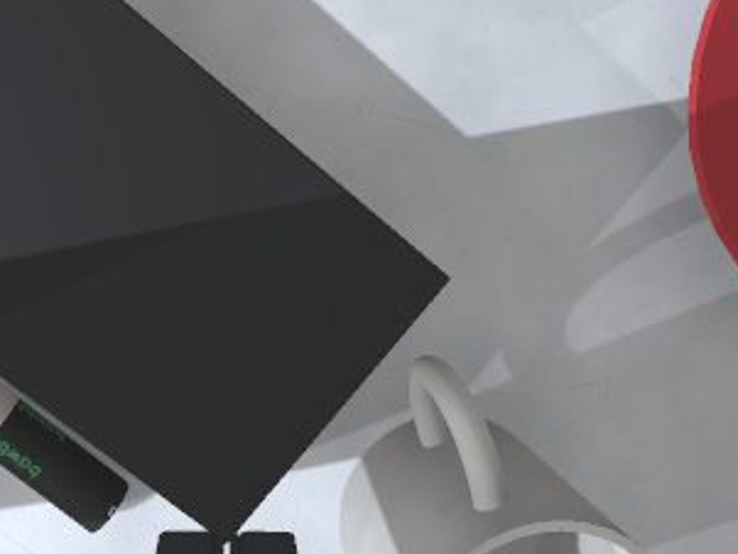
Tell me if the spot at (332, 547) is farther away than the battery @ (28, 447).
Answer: yep
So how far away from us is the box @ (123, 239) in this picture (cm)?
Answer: 28.9 cm
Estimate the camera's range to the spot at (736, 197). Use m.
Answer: 0.366 m
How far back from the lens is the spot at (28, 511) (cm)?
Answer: 34.4 cm
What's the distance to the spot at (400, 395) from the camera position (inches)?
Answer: 14.5 in
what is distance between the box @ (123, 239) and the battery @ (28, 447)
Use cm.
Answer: 8.4 cm
